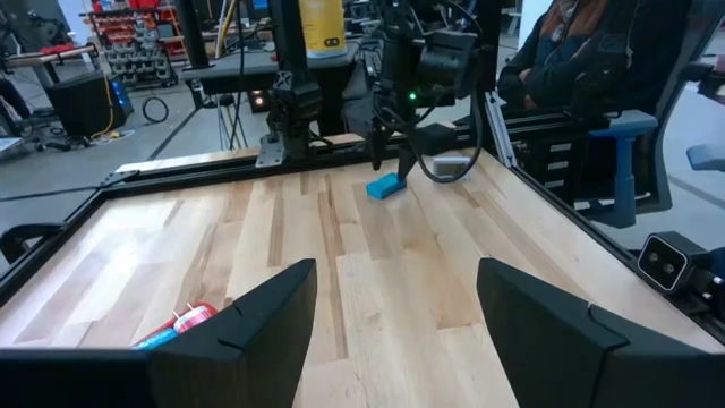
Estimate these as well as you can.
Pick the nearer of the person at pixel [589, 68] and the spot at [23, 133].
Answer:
person at pixel [589, 68]
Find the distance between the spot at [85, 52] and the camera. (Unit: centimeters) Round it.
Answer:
412
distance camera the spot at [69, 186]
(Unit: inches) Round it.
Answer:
113
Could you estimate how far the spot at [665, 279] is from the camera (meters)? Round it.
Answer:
0.35
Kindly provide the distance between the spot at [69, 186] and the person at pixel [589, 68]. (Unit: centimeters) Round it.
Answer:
352
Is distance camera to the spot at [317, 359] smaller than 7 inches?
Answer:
no
